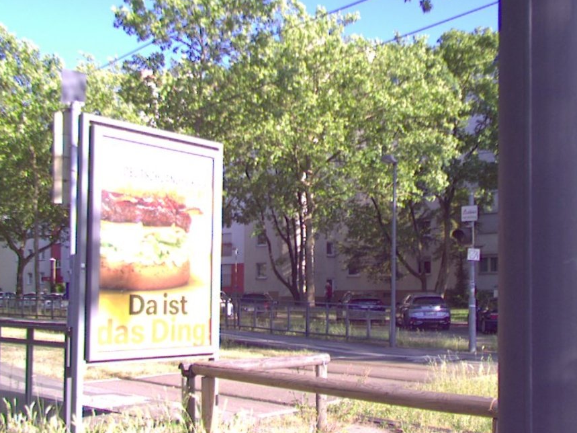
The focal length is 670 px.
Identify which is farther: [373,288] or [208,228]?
[373,288]

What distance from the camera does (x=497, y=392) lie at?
8.36m

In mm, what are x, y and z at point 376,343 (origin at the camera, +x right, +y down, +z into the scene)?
(2258, 3171, 16988)

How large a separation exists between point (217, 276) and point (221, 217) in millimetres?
558

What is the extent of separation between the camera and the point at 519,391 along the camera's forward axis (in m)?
8.24

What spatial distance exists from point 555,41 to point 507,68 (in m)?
0.17

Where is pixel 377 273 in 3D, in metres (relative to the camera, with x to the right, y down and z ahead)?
(6.13, 3.82, 45.84)

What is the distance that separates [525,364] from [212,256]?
27.3 feet

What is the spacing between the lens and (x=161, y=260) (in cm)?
584

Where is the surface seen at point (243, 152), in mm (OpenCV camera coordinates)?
(-1900, -2626, 29043)

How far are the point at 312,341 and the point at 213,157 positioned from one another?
1210 cm

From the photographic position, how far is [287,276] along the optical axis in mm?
51220

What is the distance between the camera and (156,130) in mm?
5913

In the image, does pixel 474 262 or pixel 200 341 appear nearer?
pixel 200 341

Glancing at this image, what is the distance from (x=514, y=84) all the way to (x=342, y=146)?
28135mm

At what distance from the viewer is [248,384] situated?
993 cm

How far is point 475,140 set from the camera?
37.0m

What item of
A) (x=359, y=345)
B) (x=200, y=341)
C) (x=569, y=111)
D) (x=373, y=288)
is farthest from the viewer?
(x=373, y=288)

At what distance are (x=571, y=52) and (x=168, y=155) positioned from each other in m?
4.40

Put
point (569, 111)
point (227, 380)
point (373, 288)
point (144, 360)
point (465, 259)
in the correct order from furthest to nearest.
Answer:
point (373, 288) > point (465, 259) > point (227, 380) > point (144, 360) > point (569, 111)

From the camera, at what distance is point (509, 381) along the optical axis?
380 inches

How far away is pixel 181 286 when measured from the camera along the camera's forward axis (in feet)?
19.4

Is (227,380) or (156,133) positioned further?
(227,380)
